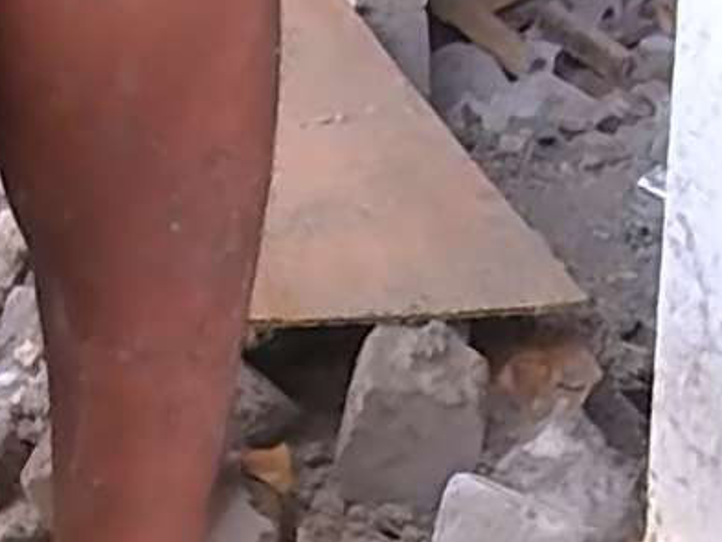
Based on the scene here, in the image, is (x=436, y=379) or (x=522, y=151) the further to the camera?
(x=522, y=151)

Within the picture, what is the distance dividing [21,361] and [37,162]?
474 mm

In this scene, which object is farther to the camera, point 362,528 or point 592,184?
point 592,184

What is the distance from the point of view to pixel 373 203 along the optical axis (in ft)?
2.86

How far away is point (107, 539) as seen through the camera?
41.1cm

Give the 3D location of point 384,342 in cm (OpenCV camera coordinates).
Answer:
(1.4, 4.5, 66.4)

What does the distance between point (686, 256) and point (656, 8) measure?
200.8 centimetres

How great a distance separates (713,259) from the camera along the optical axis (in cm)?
41.3

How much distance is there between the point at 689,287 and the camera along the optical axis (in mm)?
435

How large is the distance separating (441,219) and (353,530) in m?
0.30

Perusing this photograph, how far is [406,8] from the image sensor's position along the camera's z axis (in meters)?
1.53

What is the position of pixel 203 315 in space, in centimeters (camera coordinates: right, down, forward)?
(-5.9, 1.7, 39.1)

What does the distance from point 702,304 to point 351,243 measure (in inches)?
15.48

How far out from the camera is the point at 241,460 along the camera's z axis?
675 mm

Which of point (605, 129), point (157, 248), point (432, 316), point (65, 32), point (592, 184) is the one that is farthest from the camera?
point (605, 129)

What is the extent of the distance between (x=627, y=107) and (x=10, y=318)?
1177 mm

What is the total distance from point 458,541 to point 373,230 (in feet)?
0.97

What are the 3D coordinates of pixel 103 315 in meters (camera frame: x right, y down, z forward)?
(-0.095, 0.016, 0.384)

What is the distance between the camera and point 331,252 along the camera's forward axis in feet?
2.52

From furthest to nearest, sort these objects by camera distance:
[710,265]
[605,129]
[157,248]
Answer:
1. [605,129]
2. [710,265]
3. [157,248]

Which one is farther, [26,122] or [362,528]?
[362,528]

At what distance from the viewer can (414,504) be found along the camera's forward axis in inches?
25.59

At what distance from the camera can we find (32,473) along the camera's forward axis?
0.59m
